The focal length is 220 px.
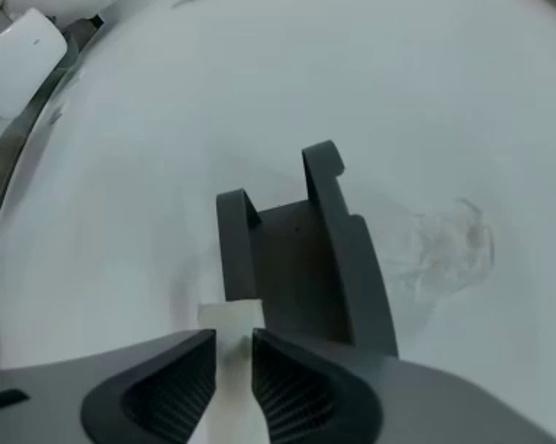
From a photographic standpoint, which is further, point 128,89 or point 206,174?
point 128,89

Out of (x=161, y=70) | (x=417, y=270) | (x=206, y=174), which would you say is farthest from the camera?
(x=161, y=70)

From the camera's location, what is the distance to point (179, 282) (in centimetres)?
22.8

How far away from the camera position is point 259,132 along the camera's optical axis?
0.28 metres

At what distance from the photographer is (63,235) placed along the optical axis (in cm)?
29.8

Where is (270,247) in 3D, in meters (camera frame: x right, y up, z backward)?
(-0.007, -0.026, -0.221)

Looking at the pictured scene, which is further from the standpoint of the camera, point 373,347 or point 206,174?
point 206,174

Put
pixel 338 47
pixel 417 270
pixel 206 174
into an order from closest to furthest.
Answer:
pixel 417 270 < pixel 206 174 < pixel 338 47

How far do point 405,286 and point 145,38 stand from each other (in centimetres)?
97.9

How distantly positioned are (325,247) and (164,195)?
22.0cm

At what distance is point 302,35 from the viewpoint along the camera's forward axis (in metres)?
0.34

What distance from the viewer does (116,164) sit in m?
0.33

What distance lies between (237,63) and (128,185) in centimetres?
29.3

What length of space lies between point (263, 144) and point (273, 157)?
2.6 cm

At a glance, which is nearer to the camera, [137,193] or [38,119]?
[137,193]

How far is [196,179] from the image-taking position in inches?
10.68

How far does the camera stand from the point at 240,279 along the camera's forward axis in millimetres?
134

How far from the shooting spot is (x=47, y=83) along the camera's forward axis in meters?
0.72

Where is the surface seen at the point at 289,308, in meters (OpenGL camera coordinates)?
(0.012, -0.079, -0.197)

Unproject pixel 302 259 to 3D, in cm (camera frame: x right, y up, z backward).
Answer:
(2.4, -3.5, -21.2)

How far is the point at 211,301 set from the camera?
0.21 m

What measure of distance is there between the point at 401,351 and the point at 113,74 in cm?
92.1

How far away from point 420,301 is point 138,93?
1.965ft
